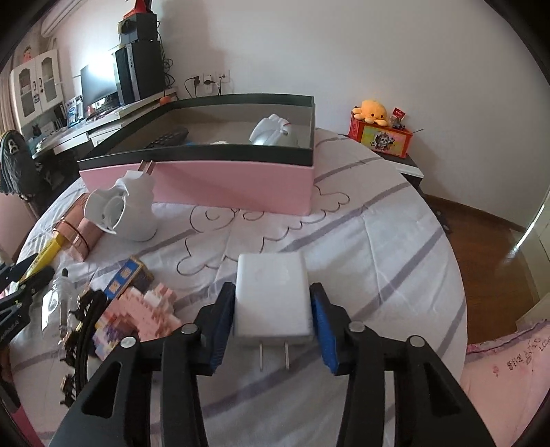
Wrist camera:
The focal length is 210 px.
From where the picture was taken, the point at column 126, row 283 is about 11 centimeters away.
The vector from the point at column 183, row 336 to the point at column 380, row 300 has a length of 11 centimeters.
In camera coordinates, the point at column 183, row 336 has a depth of 7 centimeters.
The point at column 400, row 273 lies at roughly 13 centimeters from the camera.
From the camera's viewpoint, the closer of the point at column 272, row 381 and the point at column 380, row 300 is the point at column 272, row 381.
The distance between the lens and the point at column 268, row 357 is 10 centimeters.
